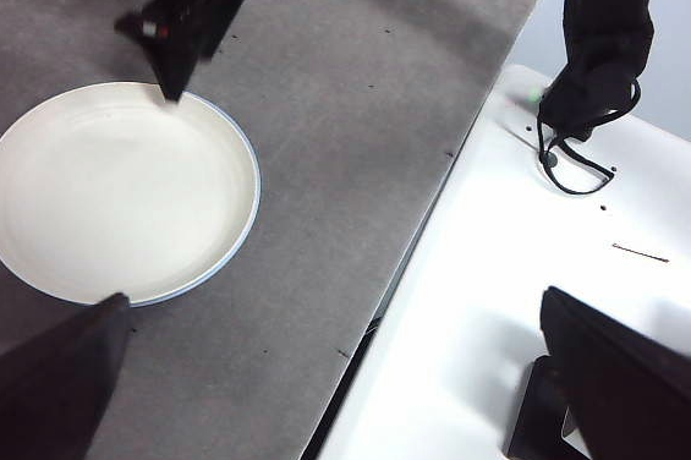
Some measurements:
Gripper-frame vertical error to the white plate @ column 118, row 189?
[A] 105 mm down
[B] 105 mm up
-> A
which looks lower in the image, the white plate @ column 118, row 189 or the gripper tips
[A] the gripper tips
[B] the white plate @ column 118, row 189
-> A
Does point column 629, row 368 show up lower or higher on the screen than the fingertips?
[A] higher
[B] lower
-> B
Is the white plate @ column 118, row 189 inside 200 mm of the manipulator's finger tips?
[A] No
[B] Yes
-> A
